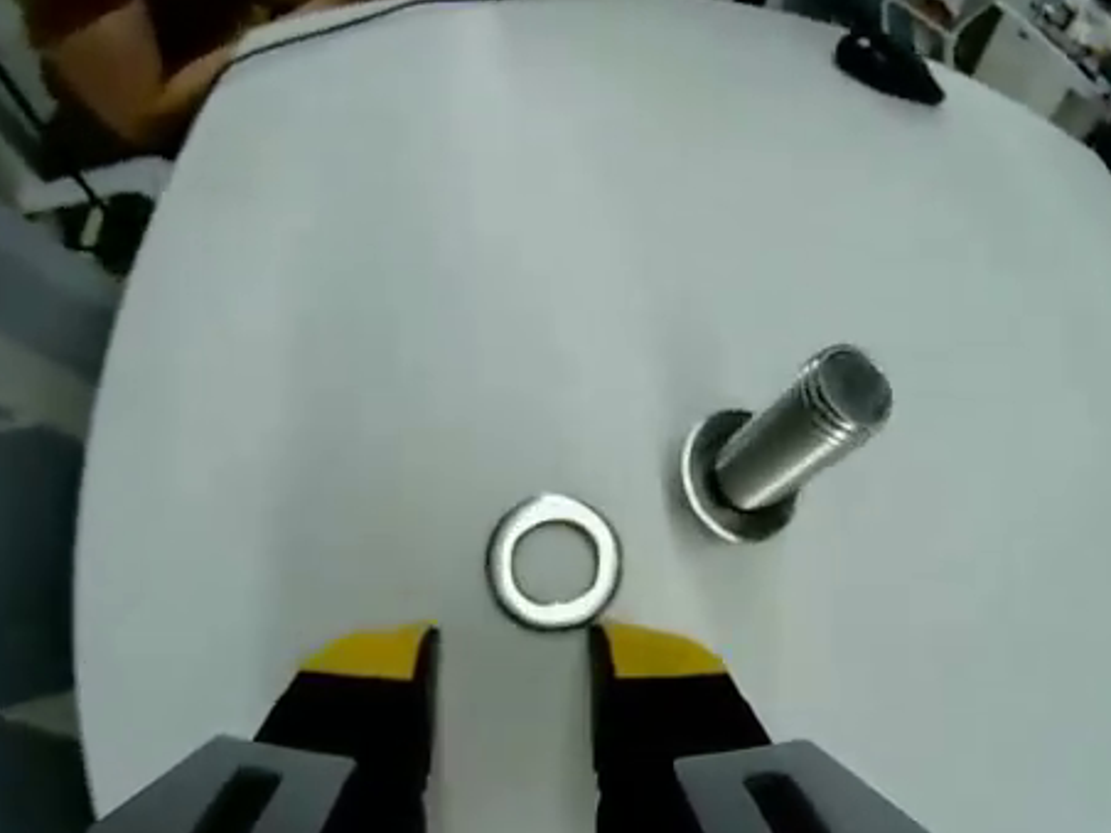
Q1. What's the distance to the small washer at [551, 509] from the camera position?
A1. 13.7cm

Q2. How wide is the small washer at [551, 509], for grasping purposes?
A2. 3.5cm

